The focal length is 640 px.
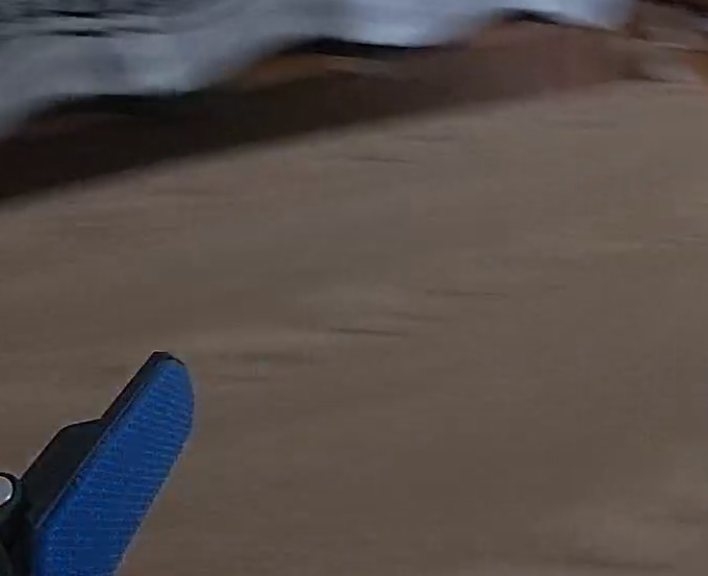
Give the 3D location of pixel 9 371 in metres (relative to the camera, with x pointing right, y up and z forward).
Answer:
(-0.217, -0.060, 0.363)

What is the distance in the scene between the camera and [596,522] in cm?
27.1

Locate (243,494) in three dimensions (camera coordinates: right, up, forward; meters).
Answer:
(-0.056, -0.102, 0.302)

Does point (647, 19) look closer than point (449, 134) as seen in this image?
No

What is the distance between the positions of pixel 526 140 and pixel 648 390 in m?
0.262

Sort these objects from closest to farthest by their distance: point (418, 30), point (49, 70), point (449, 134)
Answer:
point (449, 134) < point (49, 70) < point (418, 30)

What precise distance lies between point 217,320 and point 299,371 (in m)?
0.067

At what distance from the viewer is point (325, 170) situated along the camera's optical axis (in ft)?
1.626

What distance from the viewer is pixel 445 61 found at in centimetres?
110.7

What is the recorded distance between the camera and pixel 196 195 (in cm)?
48.5

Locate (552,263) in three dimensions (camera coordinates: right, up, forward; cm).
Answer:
(12.7, 1.5, 40.1)

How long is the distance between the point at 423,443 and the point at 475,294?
0.363 ft

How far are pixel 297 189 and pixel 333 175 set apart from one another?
3.1 centimetres

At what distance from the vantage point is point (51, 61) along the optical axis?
0.863 metres

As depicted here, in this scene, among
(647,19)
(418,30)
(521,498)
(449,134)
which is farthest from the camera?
(647,19)

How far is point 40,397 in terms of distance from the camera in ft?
1.138

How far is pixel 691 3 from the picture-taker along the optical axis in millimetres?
1937

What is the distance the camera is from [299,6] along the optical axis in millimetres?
935

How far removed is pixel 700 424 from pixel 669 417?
0.056 ft

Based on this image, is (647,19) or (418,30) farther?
(647,19)

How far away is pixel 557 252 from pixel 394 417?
6.50 inches

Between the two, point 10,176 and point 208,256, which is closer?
point 208,256

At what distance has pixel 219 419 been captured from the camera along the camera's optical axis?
1.099 feet
